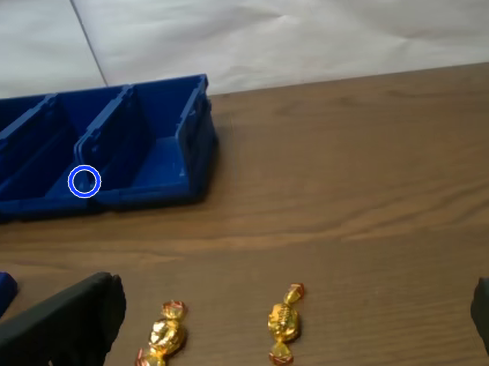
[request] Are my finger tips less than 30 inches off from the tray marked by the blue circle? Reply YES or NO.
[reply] YES
